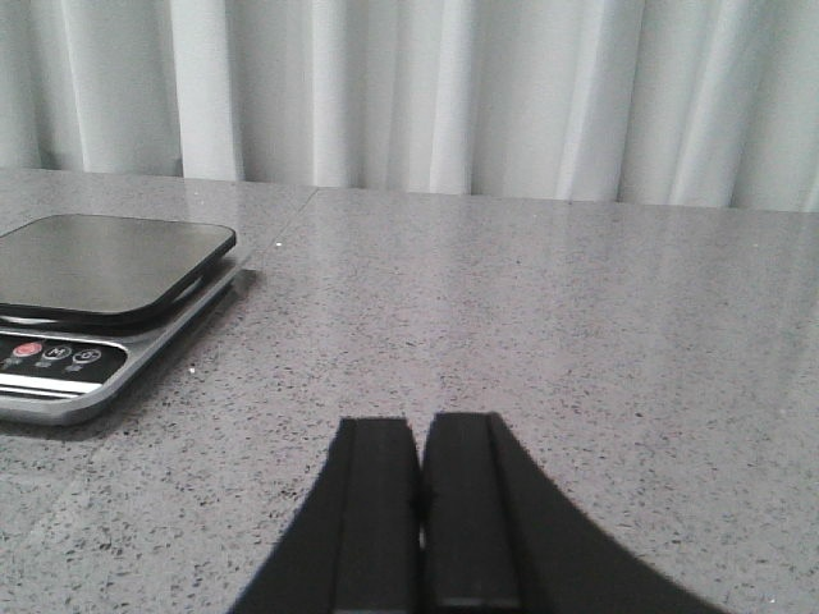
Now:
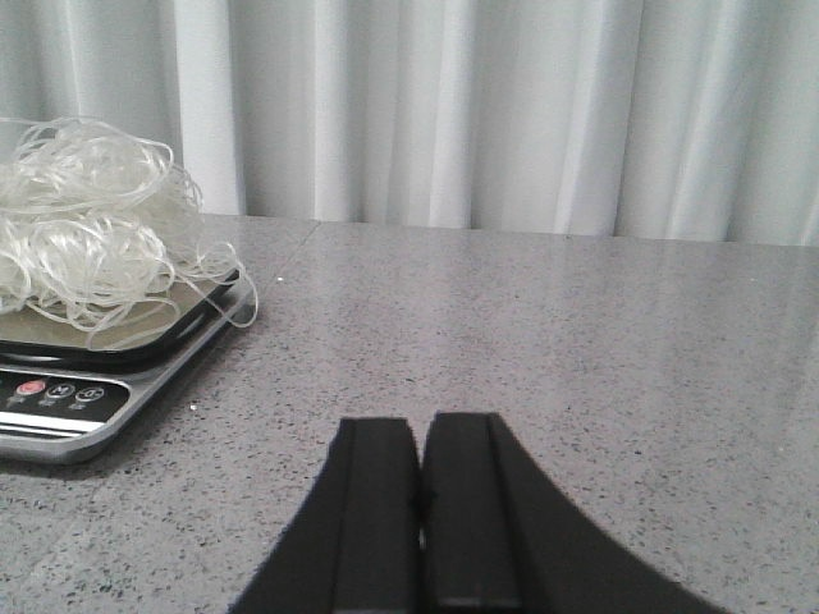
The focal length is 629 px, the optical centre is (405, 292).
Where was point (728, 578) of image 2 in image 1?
[728, 537]
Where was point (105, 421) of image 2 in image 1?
[103, 382]
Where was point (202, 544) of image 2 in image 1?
[202, 503]
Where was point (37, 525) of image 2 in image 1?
[36, 484]
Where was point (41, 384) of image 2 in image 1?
[37, 346]
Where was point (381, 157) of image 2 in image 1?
[381, 122]
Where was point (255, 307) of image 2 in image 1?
[253, 272]
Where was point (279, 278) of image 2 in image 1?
[278, 243]
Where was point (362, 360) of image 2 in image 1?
[362, 324]
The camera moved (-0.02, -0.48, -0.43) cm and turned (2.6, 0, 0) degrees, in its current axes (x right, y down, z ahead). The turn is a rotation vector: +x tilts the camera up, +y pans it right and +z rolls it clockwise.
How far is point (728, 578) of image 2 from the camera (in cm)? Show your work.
Same point in image 1: (728, 537)
Lens distortion: small
With the camera's turn undone = (728, 537) rotated by (-2.6, 0, 0) degrees = (734, 570)
Shift in y = 570 - 578 = -8 px, too small to triangulate
Depth by eye ~ 23.3 cm
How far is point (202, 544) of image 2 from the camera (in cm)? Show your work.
Same point in image 1: (202, 503)
Lens distortion: small
With the camera's turn undone = (202, 503) rotated by (-2.6, 0, 0) degrees = (199, 535)
Shift in y = 535 - 544 = -9 px, too small to triangulate
Depth by eye ~ 23.9 cm
